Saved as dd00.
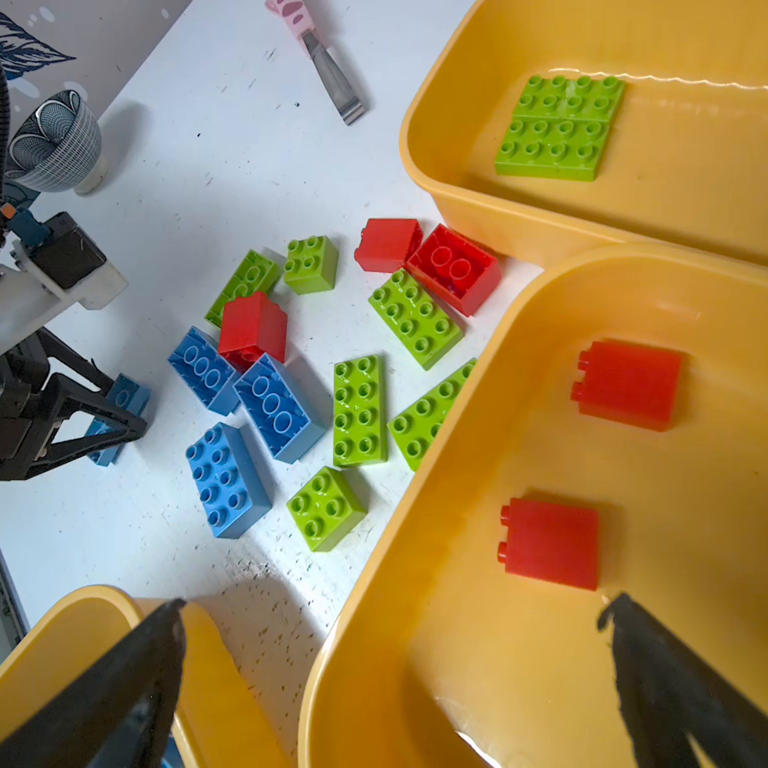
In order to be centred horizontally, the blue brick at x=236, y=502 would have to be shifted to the right.
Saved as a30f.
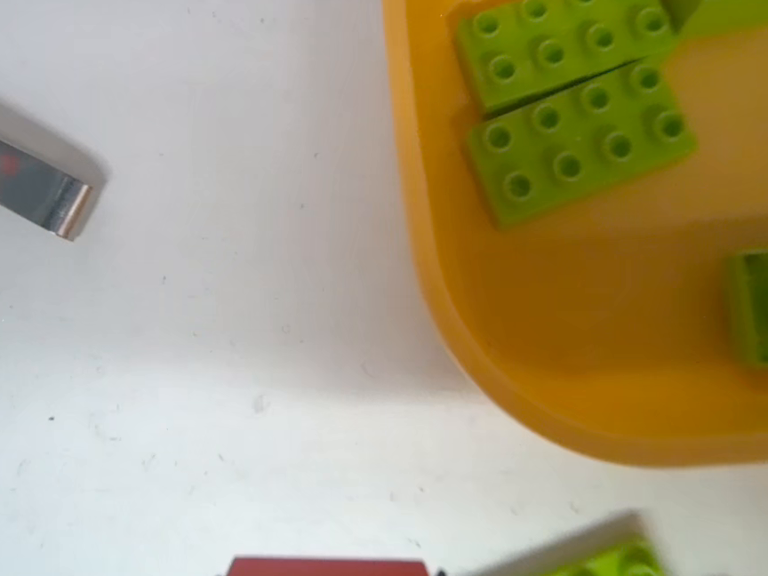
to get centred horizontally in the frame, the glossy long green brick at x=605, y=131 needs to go left.
